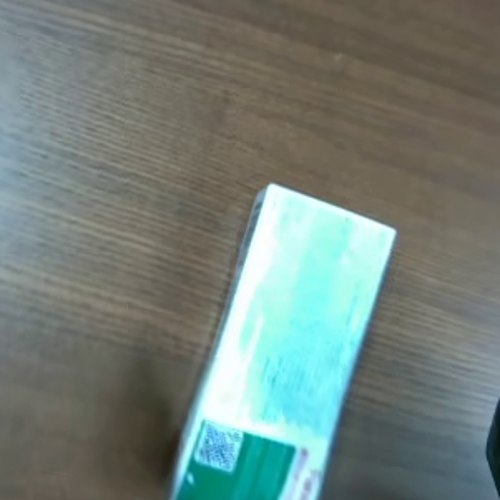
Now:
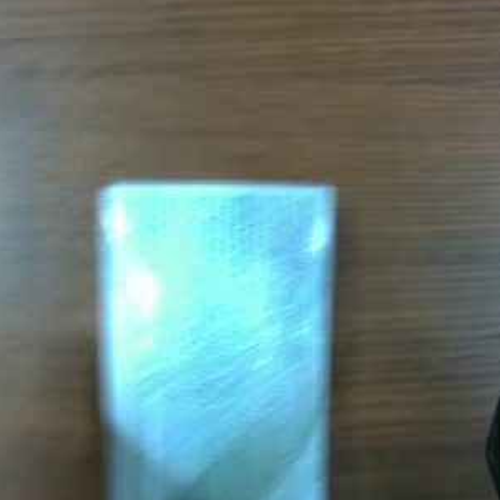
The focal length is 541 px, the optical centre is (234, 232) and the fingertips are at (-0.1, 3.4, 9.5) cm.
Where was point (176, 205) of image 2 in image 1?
[307, 209]
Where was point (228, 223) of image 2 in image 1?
[334, 232]
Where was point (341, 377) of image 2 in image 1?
[360, 362]
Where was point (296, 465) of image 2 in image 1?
[325, 411]
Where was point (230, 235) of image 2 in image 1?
[333, 240]
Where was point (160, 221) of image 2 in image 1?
[295, 217]
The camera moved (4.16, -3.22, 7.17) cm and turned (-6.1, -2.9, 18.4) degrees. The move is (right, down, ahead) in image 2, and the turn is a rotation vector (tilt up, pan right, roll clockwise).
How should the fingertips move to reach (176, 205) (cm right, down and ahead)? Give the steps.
Same point in image 1: (307, 209)
Lens distortion: small
Corrected for the turn = (307, 209) rotated by (6.1, 2.9, -18.4) degrees = (315, 125)
Parallax in x = 315 - 176 = 139 px
Pixels from centre = 315 - 234 = 81 px
Depth = (focal length * move right - pixels from centre * move ahead) / parallax = (541 * 4.16 - 81 * 7.17) / 139 = (2250.56 - 580.77) / 139 = 1669.79 / 139 = 12.0 cm
Right of the camera = (x - centre x) * depth / focal length = (176 - 234) * 12.0 / 541 = -1.3 cm
Down from the camera = (y - centre y) * depth / focal length = (205 - 232) * 12.0 / 541 = -0.6 cm
Offset = (right, down, depth) - fingertips = (-1.3, -0.6, 12.0) - (-0.1, 3.4, 9.5) = (-1.2, -4.0, 2.5) cm
Between the fingers? no
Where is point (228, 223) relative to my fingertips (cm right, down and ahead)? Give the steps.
Same point in image 1: (334, 232)
Lens distortion: small
Corrected for the turn = (334, 232) rotated by (6.1, 2.9, -18.4) degrees = (349, 138)
Parallax in x = 349 - 228 = 121 px
Pixels from centre = 349 - 234 = 115 px
Depth = (focal length * move right - pixels from centre * move ahead) / parallax = (541 * 4.16 - 115 * 7.17) / 121 = (2250.56 - 824.55) / 121 = 1426.01 / 121 = 11.8 cm
Right of the camera = (x - centre x) * depth / focal length = (228 - 234) * 11.8 / 541 = -0.1 cm
Down from the camera = (y - centre y) * depth / focal length = (223 - 232) * 11.8 / 541 = -0.2 cm
Offset = (right, down, depth) - fingertips = (-0.1, -0.2, 11.8) - (-0.1, 3.4, 9.5) = (0.0, -3.6, 2.3) cm
Between the fingers? no
